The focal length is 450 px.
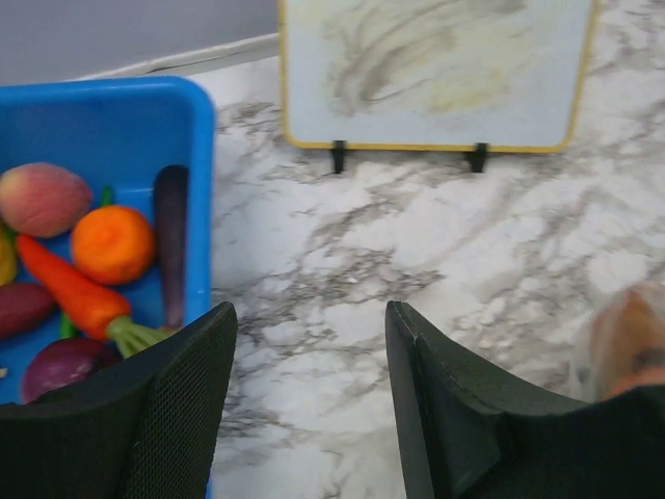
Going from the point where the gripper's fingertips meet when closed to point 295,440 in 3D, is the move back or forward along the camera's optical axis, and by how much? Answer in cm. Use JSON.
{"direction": "forward", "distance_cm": 23.8}

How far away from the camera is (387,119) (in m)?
0.462

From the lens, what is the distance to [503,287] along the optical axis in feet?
1.445

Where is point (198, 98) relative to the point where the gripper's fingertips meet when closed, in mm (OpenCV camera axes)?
(-103, -145, 223)

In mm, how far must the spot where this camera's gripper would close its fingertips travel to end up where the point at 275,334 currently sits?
284

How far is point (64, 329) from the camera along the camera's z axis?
0.403m

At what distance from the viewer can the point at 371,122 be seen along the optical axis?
0.464 metres

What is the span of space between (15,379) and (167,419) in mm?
413

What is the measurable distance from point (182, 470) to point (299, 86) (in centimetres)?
41.6

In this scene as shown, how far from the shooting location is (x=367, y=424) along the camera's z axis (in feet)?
1.286

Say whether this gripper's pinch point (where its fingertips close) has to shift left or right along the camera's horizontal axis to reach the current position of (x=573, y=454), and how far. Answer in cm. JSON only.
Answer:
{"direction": "right", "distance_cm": 3.1}

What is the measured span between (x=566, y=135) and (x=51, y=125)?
497 millimetres

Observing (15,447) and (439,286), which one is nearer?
(15,447)

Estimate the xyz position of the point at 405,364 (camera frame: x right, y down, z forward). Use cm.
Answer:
(1.9, 2.9, 11.4)

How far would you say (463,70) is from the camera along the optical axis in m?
0.444

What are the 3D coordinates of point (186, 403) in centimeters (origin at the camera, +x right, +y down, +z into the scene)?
(-3.1, 3.3, 9.6)

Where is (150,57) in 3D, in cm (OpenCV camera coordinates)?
(-22.2, -23.3, 54.7)

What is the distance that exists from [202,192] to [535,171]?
1.175 ft

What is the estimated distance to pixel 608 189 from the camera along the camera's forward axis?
0.483 meters

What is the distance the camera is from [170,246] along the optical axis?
1.331 ft

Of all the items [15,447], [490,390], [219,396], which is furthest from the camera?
[219,396]

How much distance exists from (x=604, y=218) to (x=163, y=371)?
50.0cm

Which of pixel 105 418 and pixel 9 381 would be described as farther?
pixel 9 381

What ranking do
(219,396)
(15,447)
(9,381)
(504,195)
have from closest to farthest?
1. (15,447)
2. (219,396)
3. (9,381)
4. (504,195)

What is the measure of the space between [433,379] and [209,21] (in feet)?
1.823

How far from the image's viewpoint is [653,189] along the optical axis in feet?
1.586

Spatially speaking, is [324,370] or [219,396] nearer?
[219,396]
